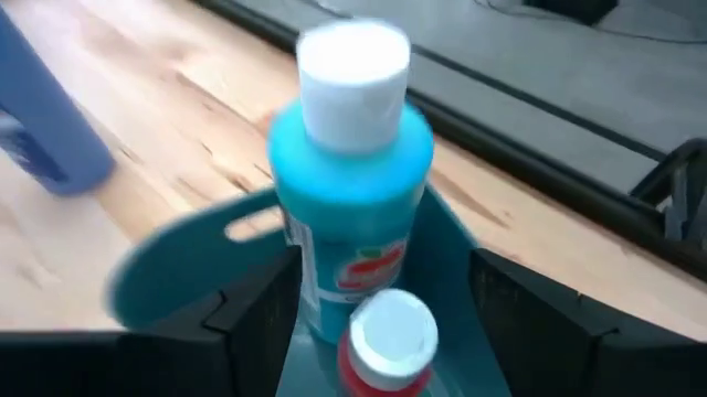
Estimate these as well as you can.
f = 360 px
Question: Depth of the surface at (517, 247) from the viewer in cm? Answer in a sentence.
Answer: That's 24.4 cm.

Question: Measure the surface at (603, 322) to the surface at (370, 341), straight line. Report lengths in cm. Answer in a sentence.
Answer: They're about 6.3 cm apart.

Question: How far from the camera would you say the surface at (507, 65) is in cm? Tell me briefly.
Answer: Close to 174.5 cm.

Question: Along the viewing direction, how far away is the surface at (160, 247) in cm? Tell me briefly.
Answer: Close to 15.2 cm.

